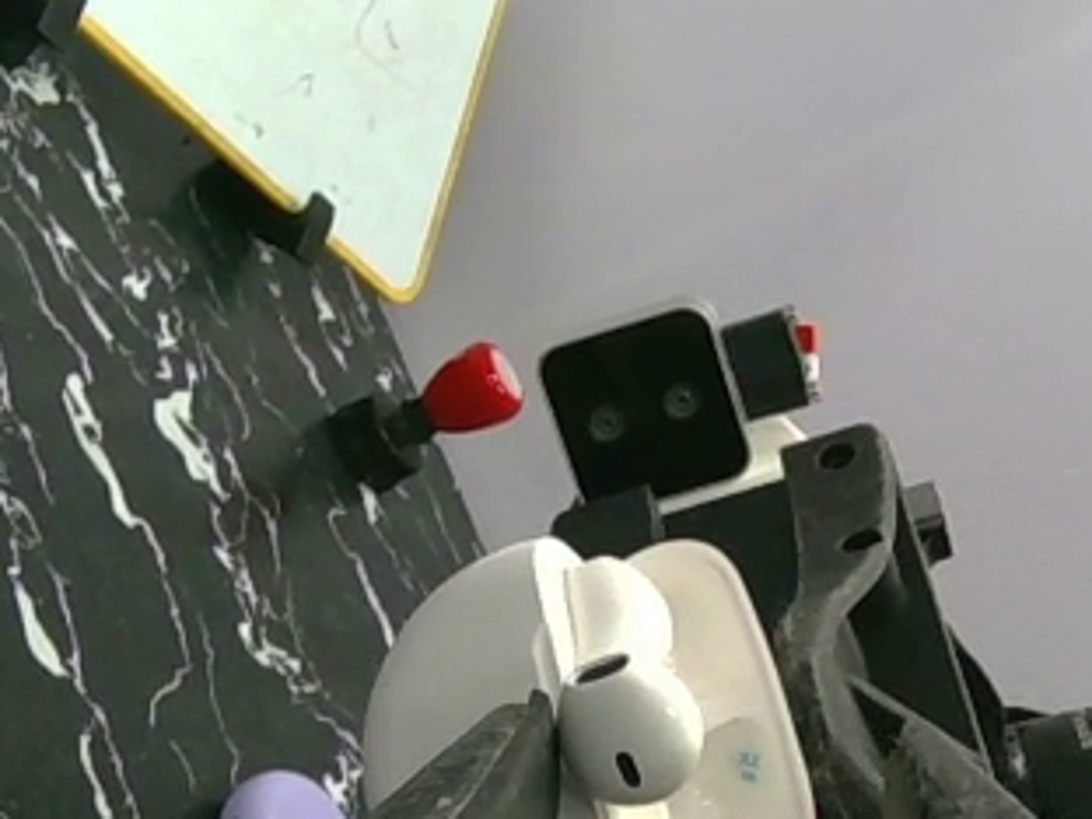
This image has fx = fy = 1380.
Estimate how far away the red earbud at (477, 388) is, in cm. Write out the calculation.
True span ≈ 4.1 cm
Opposite edges: (427, 414), (511, 372)
Span in pixels = √((511 - 427)² + (414 - 372)²) = 94 px
Depth = focal length · true span / span in pixels = 1380 · 4.1 / 94 = 60.2 cm
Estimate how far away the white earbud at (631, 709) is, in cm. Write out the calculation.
True span ≈ 1.6 cm
Opposite edges: (631, 656), (631, 803)
Span in pixels = 803 - 656 = 147 px
Depth = focal length · true span / span in pixels = 1380 · 1.6 / 147 = 15.0 cm
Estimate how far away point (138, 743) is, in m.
0.372
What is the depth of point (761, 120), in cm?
72.1
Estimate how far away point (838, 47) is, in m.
0.713
